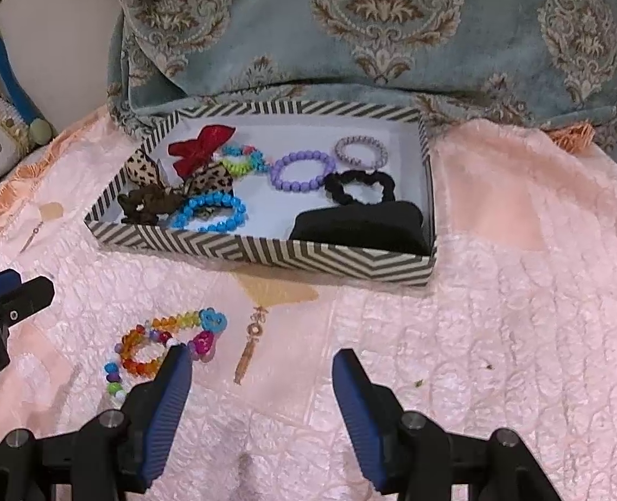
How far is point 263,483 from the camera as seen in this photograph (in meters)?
0.15

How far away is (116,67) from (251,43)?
24.7 centimetres

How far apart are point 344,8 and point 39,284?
443mm

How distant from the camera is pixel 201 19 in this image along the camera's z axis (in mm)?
396

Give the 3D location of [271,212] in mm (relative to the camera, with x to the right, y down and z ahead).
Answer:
(-34, -35, 307)

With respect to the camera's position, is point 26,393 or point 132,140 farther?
point 132,140

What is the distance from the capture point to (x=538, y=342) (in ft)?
0.65

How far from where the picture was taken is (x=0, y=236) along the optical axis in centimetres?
34.1

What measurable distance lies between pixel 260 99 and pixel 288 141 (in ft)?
0.34

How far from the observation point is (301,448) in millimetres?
170

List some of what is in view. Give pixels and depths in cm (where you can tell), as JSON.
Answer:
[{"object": "pink cloth", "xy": [491, 333], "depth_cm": 20.9}, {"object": "multicoloured bead bracelet", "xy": [165, 341]}]

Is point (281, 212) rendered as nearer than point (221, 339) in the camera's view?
No

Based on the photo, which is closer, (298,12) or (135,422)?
(135,422)

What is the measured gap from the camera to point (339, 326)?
0.744 ft

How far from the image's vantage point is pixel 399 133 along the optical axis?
0.37 meters

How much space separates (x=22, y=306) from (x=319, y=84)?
0.42 metres

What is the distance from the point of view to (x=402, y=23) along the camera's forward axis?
1.133 ft

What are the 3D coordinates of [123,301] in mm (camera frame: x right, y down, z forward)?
(-158, 43, 253)
